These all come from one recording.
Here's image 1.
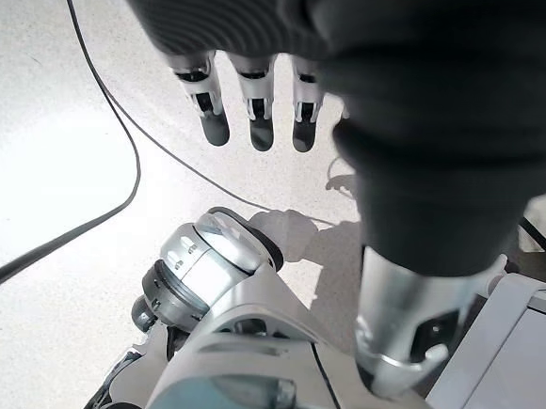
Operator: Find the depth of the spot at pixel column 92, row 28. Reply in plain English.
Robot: Its depth is about 58 centimetres.
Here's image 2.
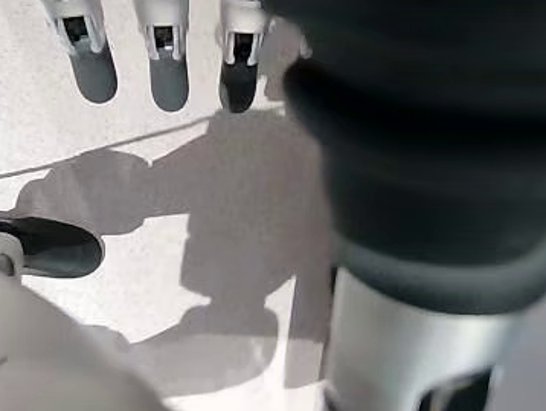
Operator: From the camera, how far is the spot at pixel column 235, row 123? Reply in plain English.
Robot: Maybe 67 centimetres.
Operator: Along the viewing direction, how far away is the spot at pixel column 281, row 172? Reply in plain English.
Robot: The spot at pixel column 281, row 172 sits about 69 centimetres away.
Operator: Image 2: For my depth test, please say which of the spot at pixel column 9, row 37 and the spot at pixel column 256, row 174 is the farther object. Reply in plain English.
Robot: It's the spot at pixel column 256, row 174.
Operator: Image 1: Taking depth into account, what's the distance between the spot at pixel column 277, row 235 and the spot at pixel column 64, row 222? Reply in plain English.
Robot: approx 40 centimetres
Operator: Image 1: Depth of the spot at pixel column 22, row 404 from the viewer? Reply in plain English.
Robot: Around 51 centimetres.
